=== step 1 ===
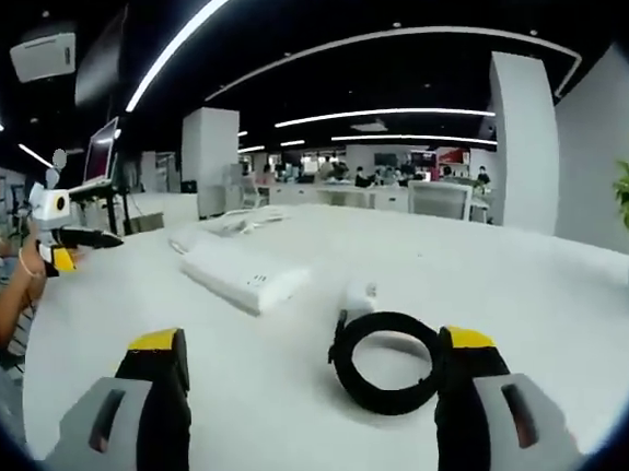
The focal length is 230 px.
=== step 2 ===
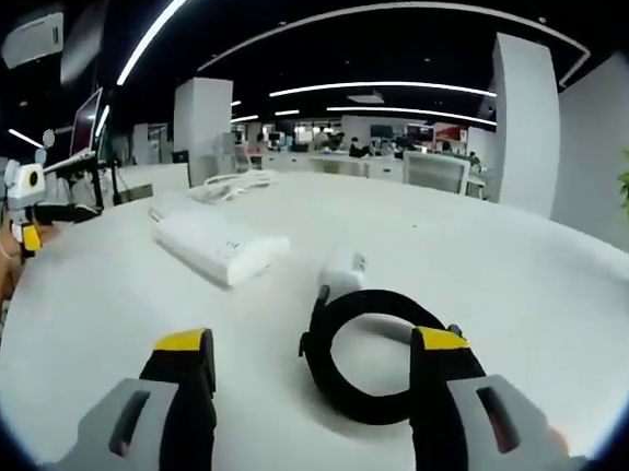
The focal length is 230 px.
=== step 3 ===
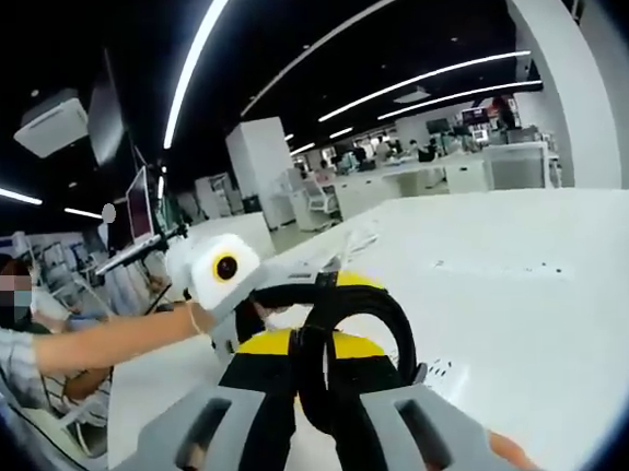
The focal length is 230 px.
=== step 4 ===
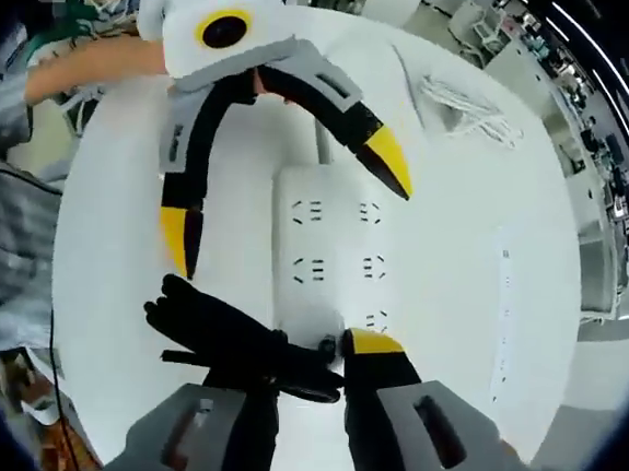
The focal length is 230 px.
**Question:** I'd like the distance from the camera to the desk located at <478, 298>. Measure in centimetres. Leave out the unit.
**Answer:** 23.1

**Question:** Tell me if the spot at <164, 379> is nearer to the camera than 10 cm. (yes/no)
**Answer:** no

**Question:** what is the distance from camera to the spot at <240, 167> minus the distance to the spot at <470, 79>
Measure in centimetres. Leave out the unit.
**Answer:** -12.2

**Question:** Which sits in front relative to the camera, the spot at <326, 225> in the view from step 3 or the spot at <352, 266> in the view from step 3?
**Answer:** spot at <352, 266> in the view from step 3

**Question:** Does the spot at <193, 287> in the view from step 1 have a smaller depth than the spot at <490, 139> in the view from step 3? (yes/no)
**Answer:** yes

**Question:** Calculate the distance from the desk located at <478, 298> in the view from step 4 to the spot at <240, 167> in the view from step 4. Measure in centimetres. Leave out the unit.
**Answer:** 31.9

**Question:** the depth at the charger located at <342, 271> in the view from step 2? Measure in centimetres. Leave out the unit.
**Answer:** 17.5

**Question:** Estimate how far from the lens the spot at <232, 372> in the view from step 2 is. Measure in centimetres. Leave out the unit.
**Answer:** 12.6

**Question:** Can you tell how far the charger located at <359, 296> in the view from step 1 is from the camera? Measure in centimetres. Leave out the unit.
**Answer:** 21.0

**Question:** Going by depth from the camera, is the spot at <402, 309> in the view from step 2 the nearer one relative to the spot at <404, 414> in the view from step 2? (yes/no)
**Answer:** no

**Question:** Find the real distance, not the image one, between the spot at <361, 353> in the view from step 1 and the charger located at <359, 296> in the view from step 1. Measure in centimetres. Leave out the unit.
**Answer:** 5.5

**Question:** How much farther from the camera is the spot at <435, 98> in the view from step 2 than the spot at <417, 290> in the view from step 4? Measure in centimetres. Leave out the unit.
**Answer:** 380.0

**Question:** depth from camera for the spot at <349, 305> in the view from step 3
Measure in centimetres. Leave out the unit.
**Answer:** 12.9

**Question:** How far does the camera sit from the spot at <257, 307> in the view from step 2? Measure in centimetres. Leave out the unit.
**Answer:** 19.6

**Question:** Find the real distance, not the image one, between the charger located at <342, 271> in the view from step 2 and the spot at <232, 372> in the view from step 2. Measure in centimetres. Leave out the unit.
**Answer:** 11.0

